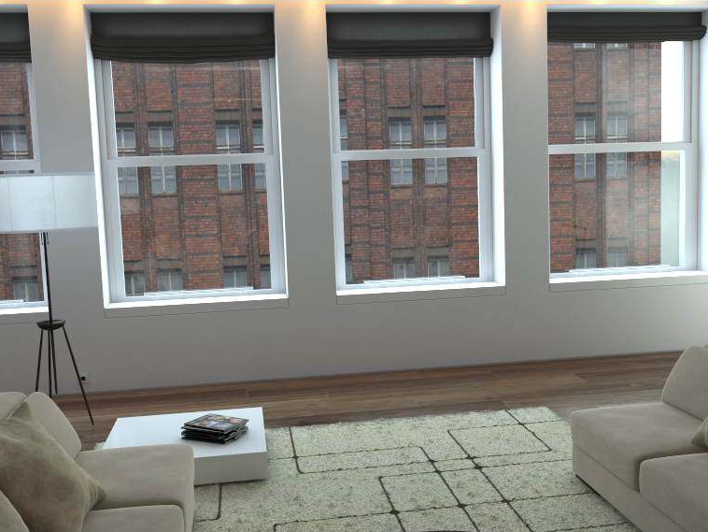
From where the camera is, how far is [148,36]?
6675 mm

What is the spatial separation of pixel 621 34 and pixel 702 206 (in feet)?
5.66

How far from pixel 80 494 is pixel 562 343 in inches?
195

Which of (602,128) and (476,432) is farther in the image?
(602,128)

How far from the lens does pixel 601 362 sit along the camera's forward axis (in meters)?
7.00

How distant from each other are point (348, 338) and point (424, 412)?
4.37 ft

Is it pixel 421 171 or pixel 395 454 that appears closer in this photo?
pixel 395 454

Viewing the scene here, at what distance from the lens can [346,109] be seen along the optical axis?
705 centimetres

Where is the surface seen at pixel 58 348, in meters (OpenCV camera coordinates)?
(-2.31, 0.64, 6.56)

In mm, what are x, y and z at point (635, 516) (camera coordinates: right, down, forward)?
(1252, 1113, 3645)

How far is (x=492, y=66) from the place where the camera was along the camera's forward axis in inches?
278

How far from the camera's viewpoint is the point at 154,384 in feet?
22.0

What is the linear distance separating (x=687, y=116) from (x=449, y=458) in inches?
175

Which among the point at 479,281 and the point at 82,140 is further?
the point at 479,281

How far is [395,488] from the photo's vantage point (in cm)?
430

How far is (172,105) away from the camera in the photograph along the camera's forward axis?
270 inches

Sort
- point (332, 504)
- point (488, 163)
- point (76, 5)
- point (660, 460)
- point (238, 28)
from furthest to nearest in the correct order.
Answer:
point (488, 163)
point (238, 28)
point (76, 5)
point (332, 504)
point (660, 460)

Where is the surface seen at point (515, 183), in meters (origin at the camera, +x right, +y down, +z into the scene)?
(1.36, -0.69, 6.94)

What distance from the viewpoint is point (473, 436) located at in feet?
16.8

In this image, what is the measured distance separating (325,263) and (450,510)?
3110 mm

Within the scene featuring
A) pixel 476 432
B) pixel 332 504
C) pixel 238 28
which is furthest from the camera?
pixel 238 28

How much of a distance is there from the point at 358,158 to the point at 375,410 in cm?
230

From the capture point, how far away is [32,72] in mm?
6675
